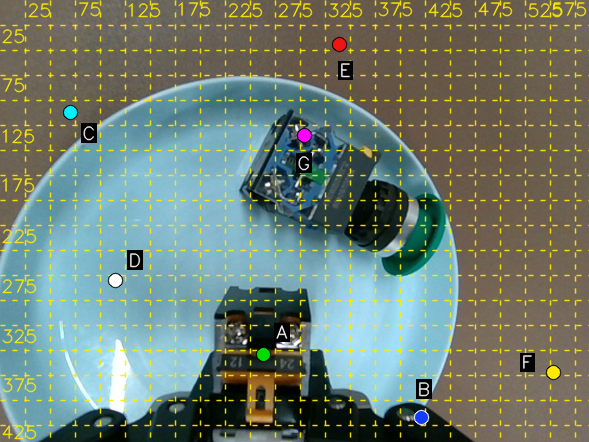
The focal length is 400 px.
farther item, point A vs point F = point F
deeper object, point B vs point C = point C
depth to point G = 15 cm
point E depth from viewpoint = 17 cm
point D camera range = 15 cm
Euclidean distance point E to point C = 11 cm
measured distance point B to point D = 12 cm
